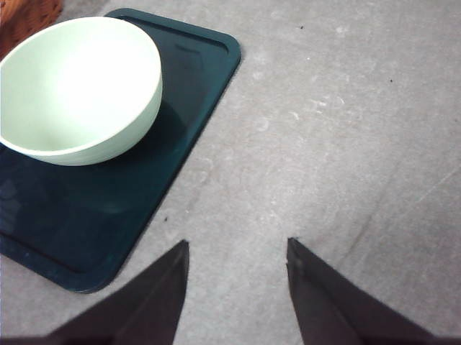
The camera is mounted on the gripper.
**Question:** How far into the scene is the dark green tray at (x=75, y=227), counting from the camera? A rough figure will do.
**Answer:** 10 in from the camera.

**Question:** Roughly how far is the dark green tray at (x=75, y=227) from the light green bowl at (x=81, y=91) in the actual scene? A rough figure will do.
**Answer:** ~5 in

